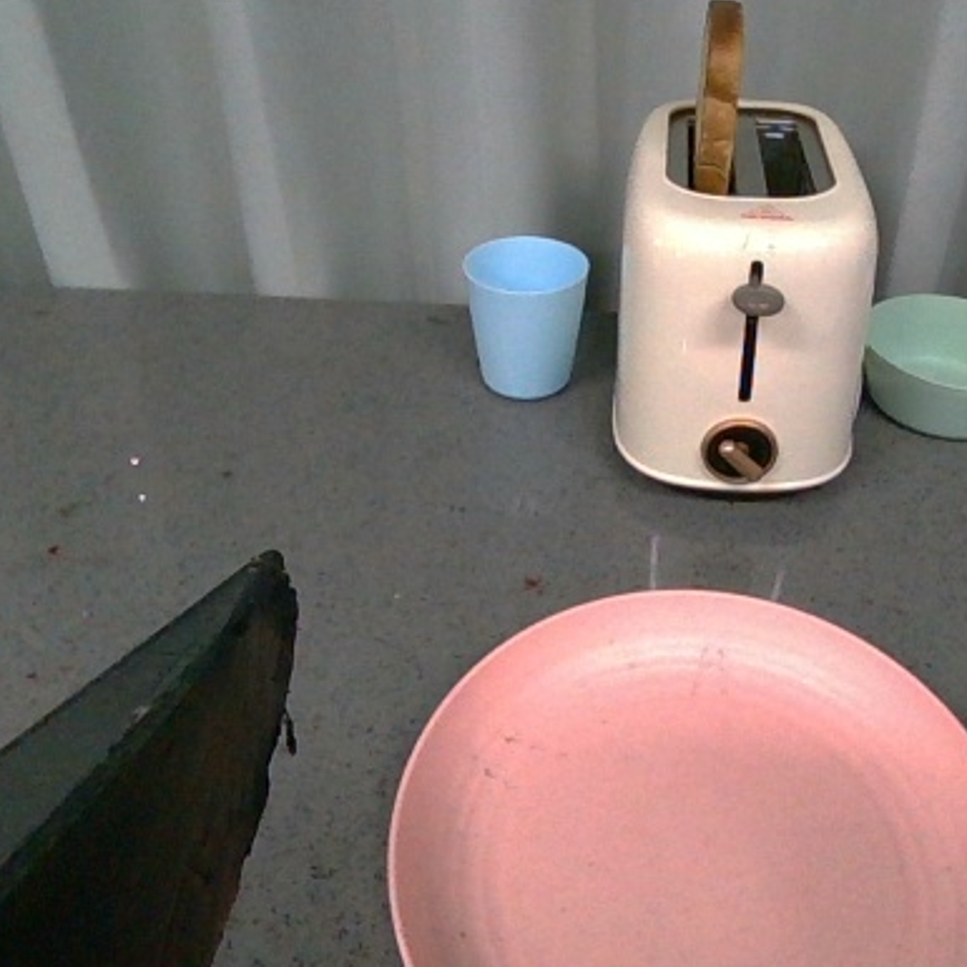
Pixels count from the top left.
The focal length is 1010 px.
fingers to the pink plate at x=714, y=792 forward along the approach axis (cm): 19
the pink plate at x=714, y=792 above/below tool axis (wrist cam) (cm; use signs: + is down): 28
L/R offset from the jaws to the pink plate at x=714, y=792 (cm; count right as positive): 3
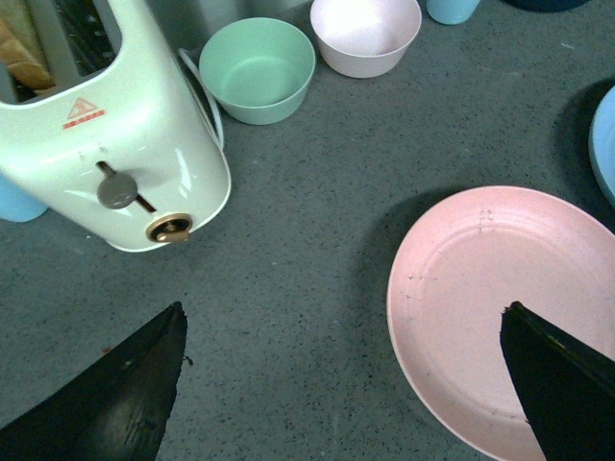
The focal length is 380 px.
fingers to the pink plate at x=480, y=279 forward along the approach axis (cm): 20
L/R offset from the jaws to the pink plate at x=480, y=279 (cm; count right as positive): 15
